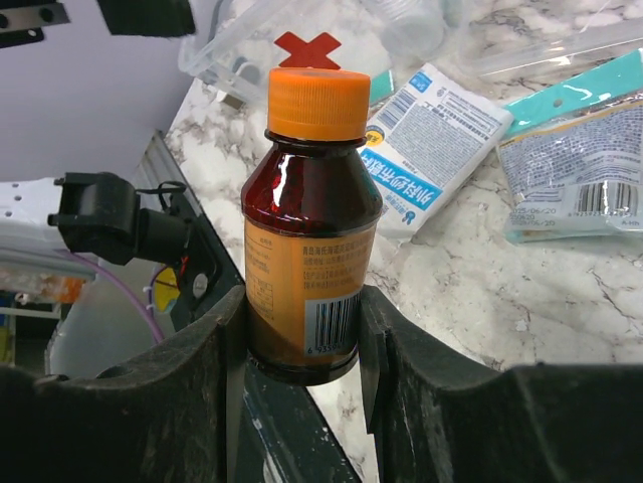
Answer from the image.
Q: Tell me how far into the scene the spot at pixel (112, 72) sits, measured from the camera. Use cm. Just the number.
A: 61.2
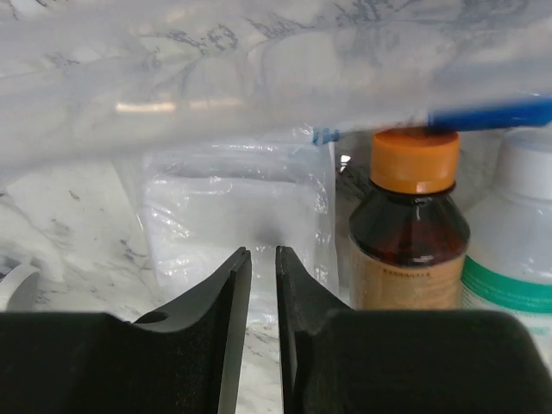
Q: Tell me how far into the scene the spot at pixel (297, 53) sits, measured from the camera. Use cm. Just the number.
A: 12.8
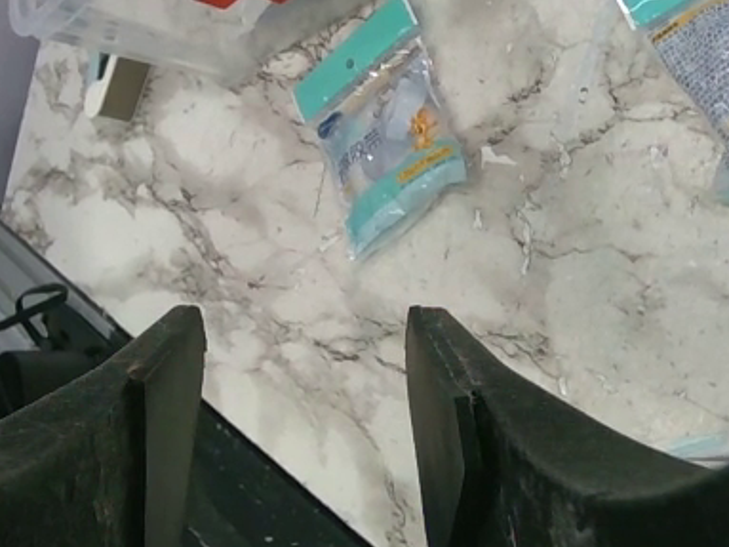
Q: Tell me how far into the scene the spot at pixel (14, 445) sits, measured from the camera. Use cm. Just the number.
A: 8.1
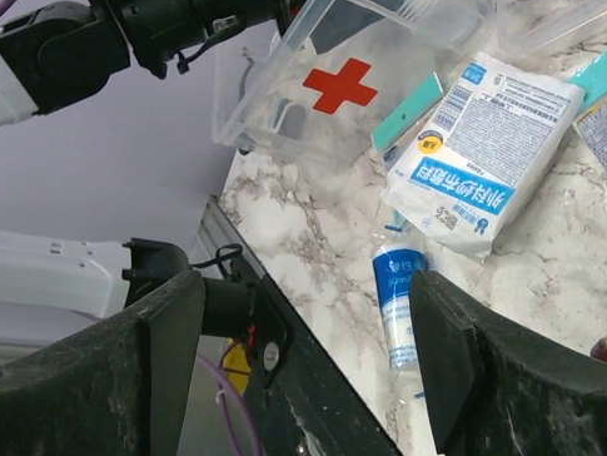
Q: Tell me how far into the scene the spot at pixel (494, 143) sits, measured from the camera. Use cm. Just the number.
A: 27.5
